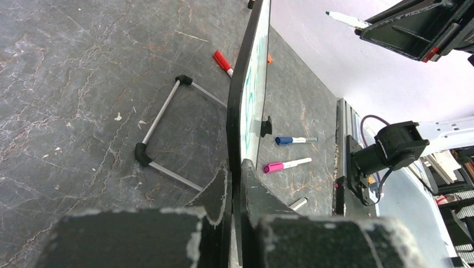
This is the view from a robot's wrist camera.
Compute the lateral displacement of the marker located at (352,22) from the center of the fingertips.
Right by 0.136 m.
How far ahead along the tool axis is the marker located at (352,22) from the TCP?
Approx. 0.205 m.
